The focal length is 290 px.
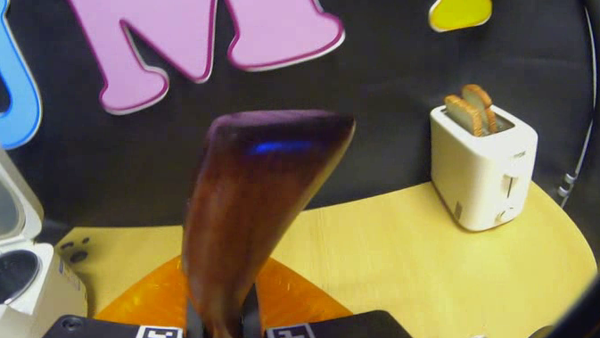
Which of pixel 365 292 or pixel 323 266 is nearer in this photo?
pixel 365 292

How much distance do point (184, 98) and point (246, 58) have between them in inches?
4.42

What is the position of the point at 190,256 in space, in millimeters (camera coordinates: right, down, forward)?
(-32, 32, 82)

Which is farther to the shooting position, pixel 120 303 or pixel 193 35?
pixel 193 35

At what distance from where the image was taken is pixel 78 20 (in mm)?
247

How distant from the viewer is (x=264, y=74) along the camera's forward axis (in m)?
0.36

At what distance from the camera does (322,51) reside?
0.35m

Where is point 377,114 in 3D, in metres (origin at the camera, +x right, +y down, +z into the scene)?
(0.131, -0.094, 0.454)

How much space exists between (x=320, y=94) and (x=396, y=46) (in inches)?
5.64

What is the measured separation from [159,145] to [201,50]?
0.654 ft

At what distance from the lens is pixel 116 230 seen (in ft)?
2.06

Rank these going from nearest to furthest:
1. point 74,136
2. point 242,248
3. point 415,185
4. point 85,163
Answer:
point 242,248
point 74,136
point 85,163
point 415,185

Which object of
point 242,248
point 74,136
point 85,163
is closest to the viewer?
point 242,248

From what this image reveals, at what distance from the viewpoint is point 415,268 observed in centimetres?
38.6

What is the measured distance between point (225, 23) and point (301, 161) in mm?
316

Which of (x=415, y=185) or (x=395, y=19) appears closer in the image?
(x=395, y=19)

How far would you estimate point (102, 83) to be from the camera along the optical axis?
1.052 feet

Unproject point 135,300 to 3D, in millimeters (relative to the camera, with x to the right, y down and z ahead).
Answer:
(-56, 60, 86)

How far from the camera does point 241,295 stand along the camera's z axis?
0.299ft

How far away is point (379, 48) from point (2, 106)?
0.66 meters

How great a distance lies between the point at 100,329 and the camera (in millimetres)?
59

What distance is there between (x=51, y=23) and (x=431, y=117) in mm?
644

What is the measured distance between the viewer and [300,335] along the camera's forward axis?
0.07m
